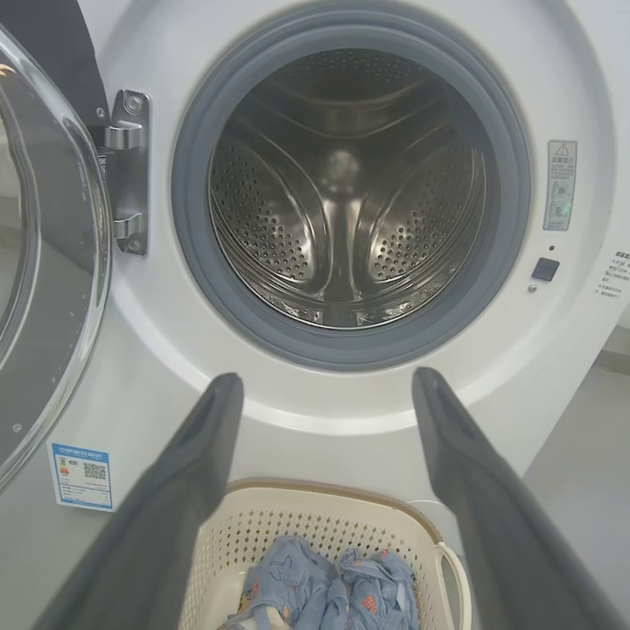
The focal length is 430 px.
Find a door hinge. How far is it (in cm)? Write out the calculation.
Pixel: (123, 151)
Edge pixels: (123, 251), (125, 89)
Apparent span = √((125 - 123)² + (251 - 89)²) = 162 px
True span ≈ 13.8 cm
Depth = focal length · true span / apparent span = 430 · 13.8 / 162 = 36.6 cm
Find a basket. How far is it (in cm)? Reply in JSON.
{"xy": [341, 519], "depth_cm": 53.8}
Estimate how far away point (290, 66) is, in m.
0.34
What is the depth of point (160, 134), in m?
0.35
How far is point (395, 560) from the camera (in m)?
0.52
